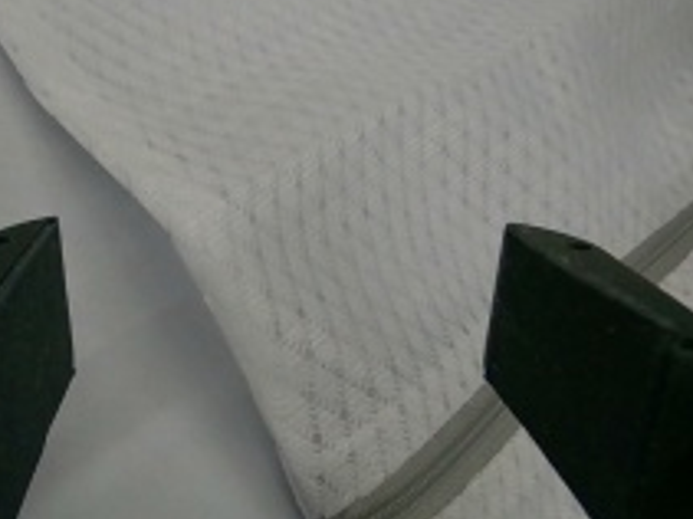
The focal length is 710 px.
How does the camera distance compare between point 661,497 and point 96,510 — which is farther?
point 96,510

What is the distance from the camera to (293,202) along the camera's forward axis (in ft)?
0.542

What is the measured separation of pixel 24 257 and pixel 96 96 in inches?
3.09

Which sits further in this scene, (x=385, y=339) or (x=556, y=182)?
(x=556, y=182)

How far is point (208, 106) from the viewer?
16.5 centimetres

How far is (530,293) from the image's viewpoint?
0.338 feet

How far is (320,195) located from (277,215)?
0.51 inches

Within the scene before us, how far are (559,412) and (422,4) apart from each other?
146 mm

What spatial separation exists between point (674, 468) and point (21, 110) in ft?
0.441

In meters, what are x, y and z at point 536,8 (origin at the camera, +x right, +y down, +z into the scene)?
(0.056, -0.076, 0.230)

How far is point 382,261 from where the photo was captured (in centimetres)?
16.9

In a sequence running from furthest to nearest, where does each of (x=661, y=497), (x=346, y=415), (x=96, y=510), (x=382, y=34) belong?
(x=382, y=34) → (x=346, y=415) → (x=96, y=510) → (x=661, y=497)

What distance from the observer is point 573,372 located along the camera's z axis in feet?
0.310

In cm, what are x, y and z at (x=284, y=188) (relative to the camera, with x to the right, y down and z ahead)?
(-1.5, -1.6, 16.5)

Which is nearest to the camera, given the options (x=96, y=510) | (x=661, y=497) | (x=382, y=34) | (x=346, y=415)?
(x=661, y=497)

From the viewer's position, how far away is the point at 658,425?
3.23 inches

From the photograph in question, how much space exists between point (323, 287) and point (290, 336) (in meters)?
0.015

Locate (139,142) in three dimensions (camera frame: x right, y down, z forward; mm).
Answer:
(-46, -26, 154)

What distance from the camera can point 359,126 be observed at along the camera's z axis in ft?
0.597

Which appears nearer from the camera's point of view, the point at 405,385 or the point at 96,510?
the point at 96,510

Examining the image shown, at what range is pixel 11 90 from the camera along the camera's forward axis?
146mm

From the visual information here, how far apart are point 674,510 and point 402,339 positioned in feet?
0.270

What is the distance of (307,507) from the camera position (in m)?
0.138
